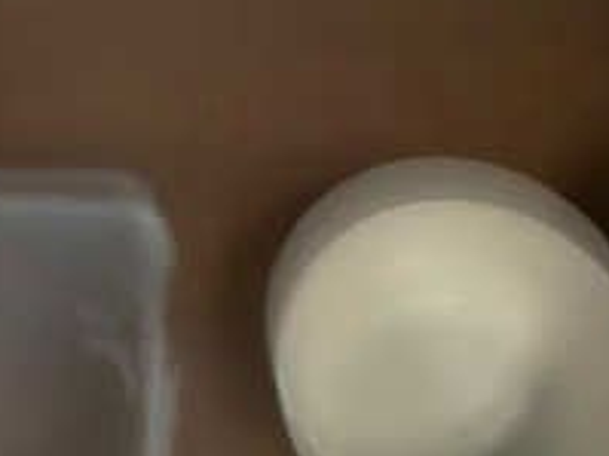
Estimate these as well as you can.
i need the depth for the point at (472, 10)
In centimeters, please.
approx. 62.7 centimeters
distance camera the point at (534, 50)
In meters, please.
approx. 0.613 meters
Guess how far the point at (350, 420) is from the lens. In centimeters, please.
approx. 48.8 centimeters
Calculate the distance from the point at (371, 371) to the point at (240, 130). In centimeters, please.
approx. 15.9 centimeters
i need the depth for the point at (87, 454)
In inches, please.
approx. 18.6 inches
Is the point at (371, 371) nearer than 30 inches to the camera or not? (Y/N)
Y
